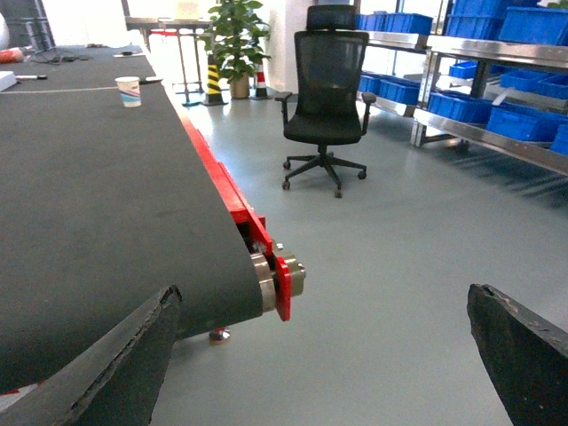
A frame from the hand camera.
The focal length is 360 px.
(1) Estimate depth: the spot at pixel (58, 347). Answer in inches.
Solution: 14.9
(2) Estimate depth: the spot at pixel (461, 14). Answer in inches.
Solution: 94.8
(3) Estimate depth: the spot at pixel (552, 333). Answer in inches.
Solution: 3.1
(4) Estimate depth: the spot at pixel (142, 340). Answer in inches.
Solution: 3.0
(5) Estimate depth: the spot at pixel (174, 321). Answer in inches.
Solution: 3.7
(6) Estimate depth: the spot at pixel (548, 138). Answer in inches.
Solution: 90.4
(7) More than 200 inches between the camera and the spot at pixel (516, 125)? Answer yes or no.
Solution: No.
